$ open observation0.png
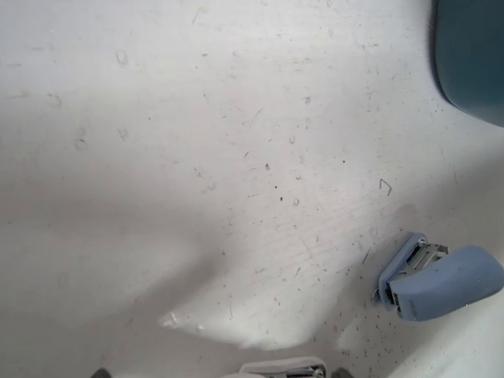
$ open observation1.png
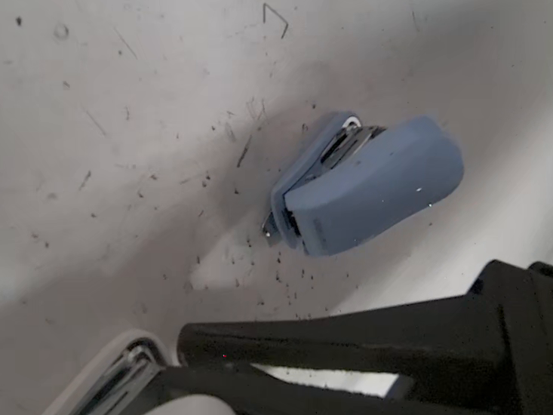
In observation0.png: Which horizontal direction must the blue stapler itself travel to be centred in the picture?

left

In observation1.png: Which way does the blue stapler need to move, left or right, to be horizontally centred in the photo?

left

